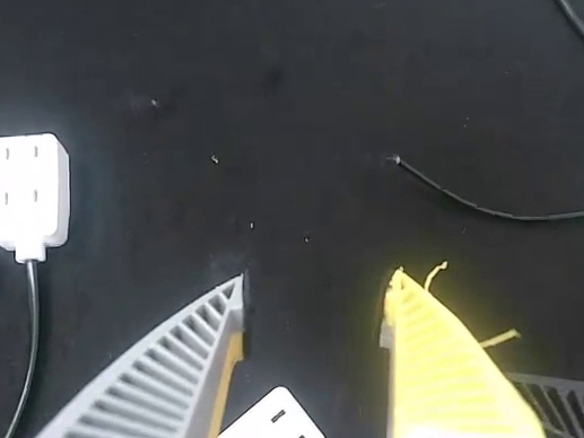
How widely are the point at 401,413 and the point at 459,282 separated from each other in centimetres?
18.0

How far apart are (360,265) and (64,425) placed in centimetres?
18.2

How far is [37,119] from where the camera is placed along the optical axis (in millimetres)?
276

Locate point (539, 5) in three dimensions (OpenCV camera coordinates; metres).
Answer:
(0.165, -0.143, 0.342)

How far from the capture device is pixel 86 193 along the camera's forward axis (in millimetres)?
259

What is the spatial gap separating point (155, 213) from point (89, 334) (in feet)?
0.209

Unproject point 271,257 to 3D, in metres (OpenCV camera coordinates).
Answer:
(-0.010, 0.019, 0.250)

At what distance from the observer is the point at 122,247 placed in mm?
248

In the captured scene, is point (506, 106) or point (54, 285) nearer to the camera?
point (54, 285)

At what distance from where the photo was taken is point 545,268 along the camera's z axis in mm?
257

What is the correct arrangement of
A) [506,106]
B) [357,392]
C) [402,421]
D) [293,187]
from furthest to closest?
1. [506,106]
2. [293,187]
3. [357,392]
4. [402,421]

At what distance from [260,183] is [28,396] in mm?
141

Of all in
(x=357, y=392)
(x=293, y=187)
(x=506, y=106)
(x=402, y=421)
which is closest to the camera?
(x=402, y=421)

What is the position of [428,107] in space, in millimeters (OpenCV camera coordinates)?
(79, -65, 297)

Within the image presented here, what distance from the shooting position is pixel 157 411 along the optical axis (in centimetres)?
8.8

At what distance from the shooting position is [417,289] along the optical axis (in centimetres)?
11.8

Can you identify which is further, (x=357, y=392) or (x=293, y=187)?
(x=293, y=187)

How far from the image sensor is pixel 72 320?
0.759ft

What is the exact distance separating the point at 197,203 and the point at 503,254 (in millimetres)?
157

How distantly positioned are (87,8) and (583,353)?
329 mm

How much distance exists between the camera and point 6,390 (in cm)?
21.7

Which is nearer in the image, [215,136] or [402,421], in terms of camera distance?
[402,421]

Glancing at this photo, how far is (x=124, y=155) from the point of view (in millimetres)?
270
